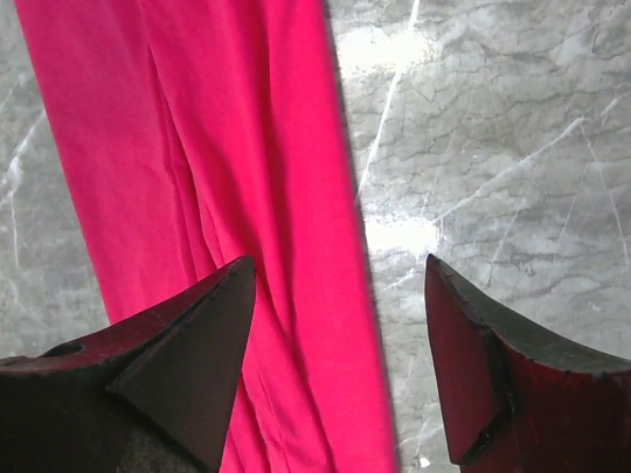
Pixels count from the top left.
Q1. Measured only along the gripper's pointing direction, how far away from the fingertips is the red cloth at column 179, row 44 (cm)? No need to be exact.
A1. 14cm

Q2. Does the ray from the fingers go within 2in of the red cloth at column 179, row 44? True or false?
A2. false

